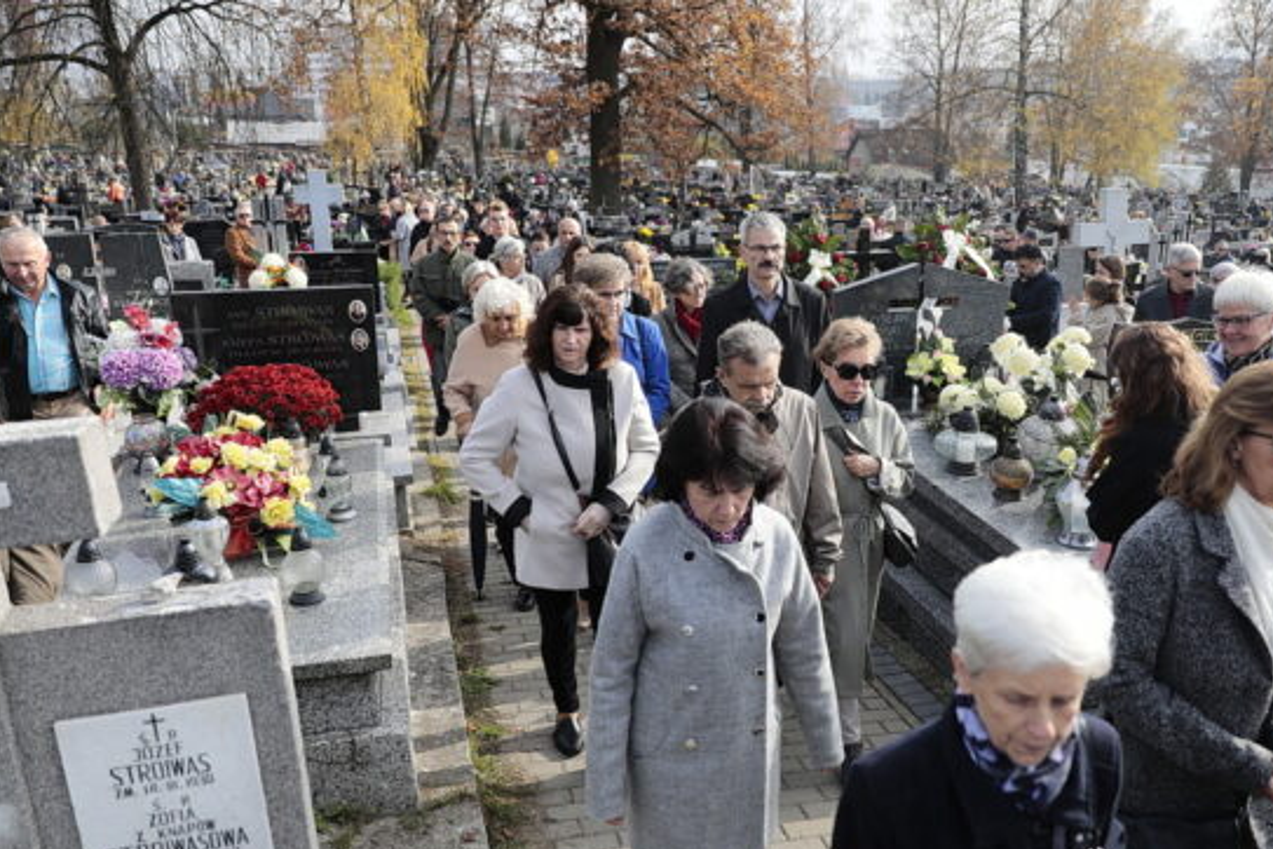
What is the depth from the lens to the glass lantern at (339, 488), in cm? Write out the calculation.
Opposite edges: (330, 454), (343, 523)
True size across the view: about 37.0 cm
Size in the image = sqrt((343 - 330)^2 + (523 - 454)^2) = 70 px
Focal length: about 1100 px
Distance = focal length * true size / size in the image = 1100 * 37.0 / 70 = 581.4 cm
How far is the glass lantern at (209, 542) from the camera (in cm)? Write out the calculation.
Opposite edges: (198, 508), (232, 579)
True size across the view: about 30.8 cm
Size in the image = sqrt((232 - 198)^2 + (579 - 508)^2) = 79 px
Distance = focal length * true size / size in the image = 1100 * 30.8 / 79 = 428.9 cm
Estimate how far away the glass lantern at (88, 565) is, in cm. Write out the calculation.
Opposite edges: (91, 540), (91, 596)
True size across the view: about 20.9 cm
Size in the image = 596 - 540 = 56 px
Distance = focal length * true size / size in the image = 1100 * 20.9 / 56 = 410.5 cm
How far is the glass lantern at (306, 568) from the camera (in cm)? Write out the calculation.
Opposite edges: (300, 530), (305, 607)
True size across the view: about 33.0 cm
Size in the image = sqrt((305 - 300)^2 + (607 - 530)^2) = 77 px
Distance = focal length * true size / size in the image = 1100 * 33.0 / 77 = 471.4 cm
